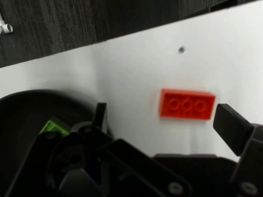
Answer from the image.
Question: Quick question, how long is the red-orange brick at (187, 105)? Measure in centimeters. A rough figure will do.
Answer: 7 cm

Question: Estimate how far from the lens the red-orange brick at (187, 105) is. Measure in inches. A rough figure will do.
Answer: 10 in

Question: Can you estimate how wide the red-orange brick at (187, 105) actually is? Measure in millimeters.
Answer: 37 mm

